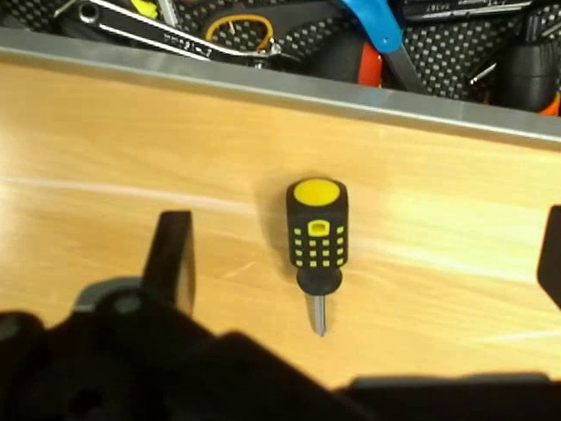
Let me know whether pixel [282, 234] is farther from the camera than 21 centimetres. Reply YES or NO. YES
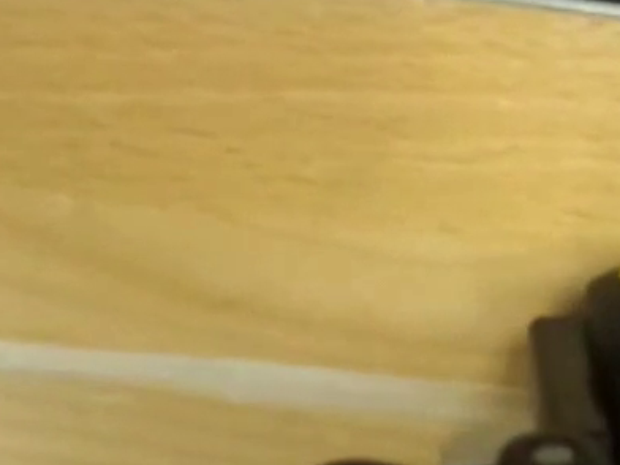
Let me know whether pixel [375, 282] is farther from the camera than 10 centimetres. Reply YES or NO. YES
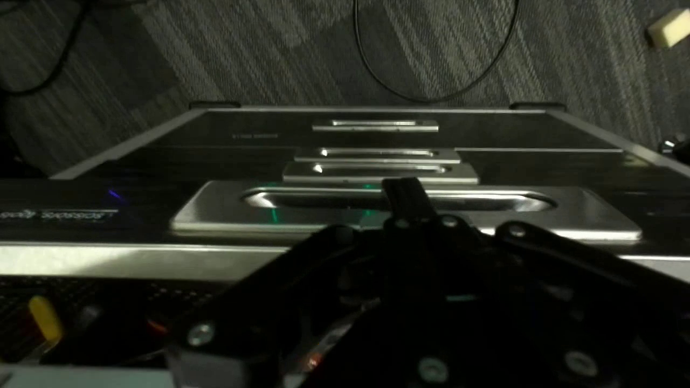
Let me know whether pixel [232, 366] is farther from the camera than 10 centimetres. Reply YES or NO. NO
